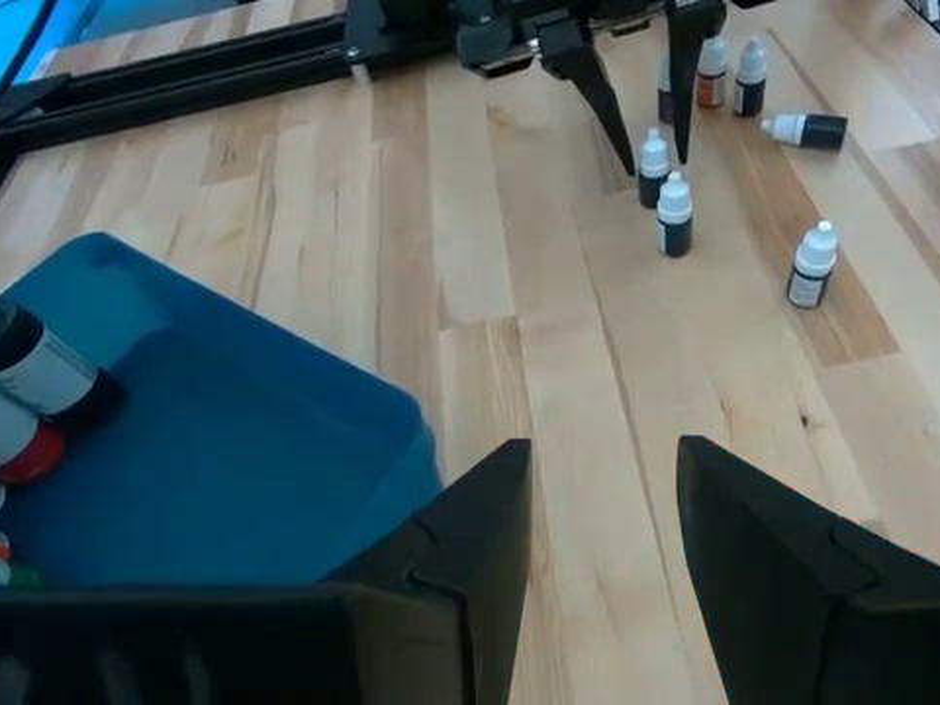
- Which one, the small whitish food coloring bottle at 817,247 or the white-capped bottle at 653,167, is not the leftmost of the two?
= the small whitish food coloring bottle
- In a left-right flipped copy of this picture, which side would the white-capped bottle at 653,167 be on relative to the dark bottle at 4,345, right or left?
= left
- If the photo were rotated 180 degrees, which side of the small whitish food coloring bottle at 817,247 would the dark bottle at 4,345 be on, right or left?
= right
